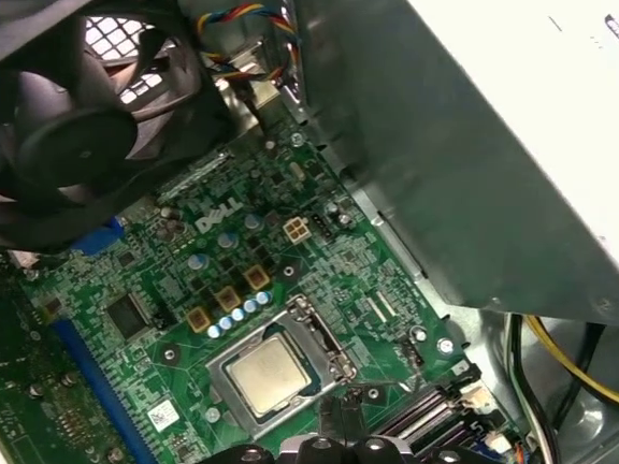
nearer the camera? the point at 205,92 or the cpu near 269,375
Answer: the point at 205,92
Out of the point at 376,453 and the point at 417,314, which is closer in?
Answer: the point at 376,453
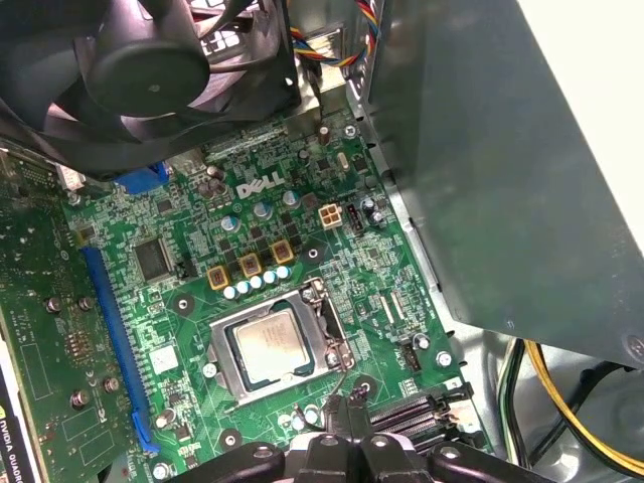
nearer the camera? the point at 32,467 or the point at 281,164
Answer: the point at 32,467
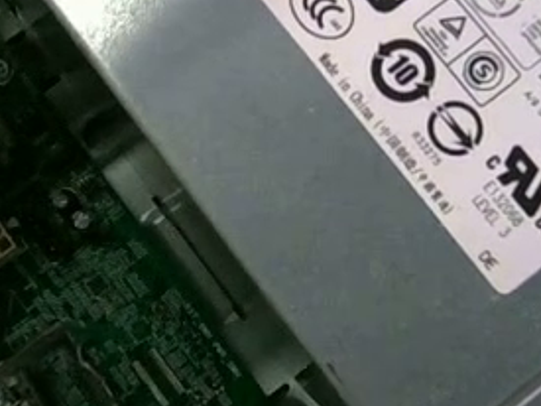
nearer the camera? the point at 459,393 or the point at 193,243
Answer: the point at 459,393
